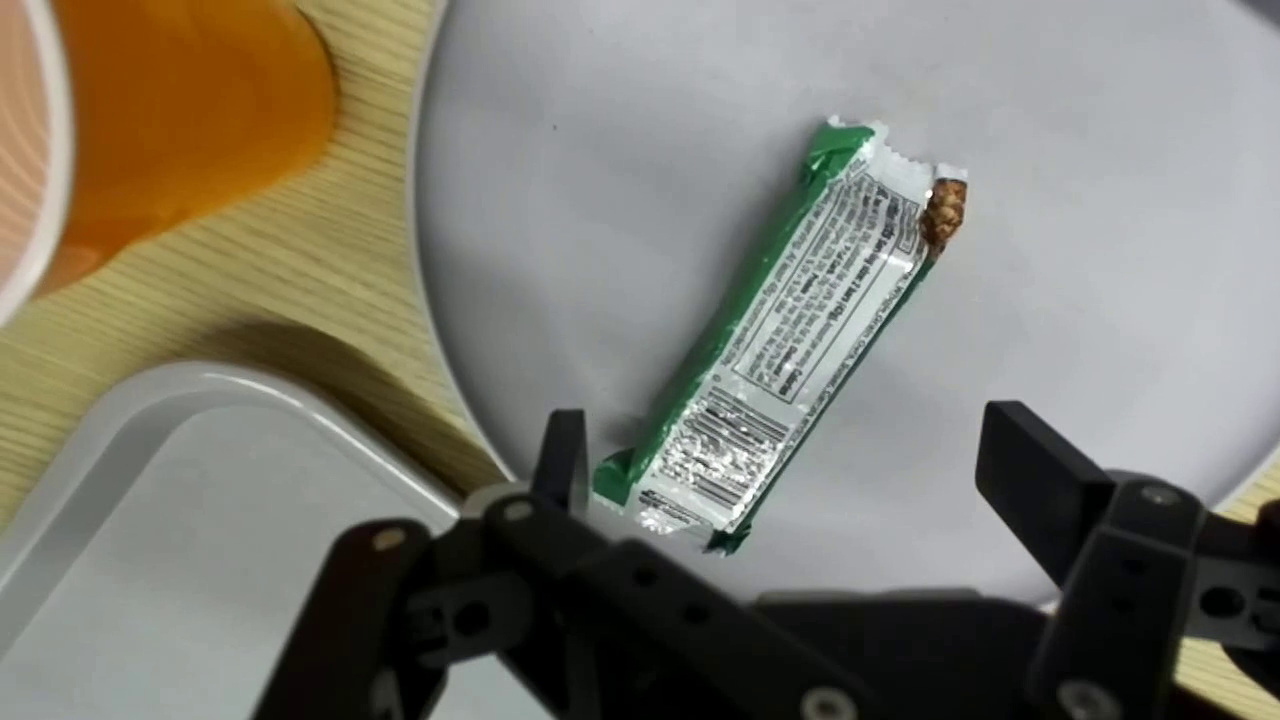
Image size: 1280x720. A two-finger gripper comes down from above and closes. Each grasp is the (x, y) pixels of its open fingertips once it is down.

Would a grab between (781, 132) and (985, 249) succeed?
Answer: No

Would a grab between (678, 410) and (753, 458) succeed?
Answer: No

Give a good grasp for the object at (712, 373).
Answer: [[680, 298], [856, 395]]

